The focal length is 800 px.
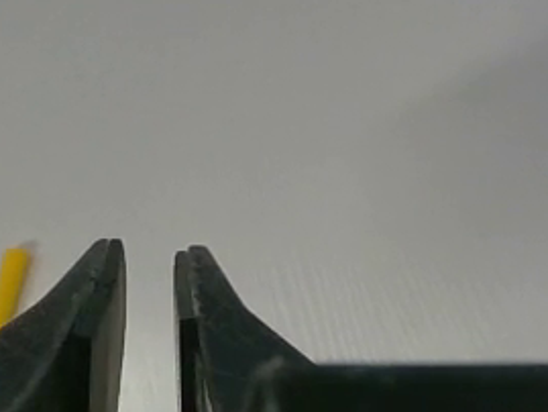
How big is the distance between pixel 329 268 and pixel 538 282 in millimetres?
82

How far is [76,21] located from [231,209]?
0.147 m

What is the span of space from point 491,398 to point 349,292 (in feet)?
0.998

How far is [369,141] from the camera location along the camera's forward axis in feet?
1.182

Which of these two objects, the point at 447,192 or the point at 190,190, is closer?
the point at 447,192

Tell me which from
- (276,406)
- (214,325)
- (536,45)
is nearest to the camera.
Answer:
(276,406)

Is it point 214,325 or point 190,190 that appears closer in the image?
point 214,325

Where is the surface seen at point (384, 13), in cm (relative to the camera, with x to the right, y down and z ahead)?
(5.1, -9.0, 37.9)

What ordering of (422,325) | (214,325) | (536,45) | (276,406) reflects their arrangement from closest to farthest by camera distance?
(276,406)
(214,325)
(422,325)
(536,45)

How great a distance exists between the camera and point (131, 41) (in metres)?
0.410

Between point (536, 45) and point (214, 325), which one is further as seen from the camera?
point (536, 45)

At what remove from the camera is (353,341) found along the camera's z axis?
0.334 meters

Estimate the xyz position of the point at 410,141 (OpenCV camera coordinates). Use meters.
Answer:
(0.058, -0.028, 0.356)

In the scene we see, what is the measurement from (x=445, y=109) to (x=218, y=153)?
103mm

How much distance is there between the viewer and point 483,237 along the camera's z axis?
335 millimetres

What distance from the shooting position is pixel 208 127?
0.383 metres

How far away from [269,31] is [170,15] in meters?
0.057

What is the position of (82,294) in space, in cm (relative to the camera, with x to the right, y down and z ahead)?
(-2.7, 1.3, 11.2)

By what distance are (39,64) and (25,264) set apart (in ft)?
0.373

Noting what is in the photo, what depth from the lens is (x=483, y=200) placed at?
0.340m

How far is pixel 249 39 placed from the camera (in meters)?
0.393

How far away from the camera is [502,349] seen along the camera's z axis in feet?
1.048

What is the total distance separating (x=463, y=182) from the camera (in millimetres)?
344
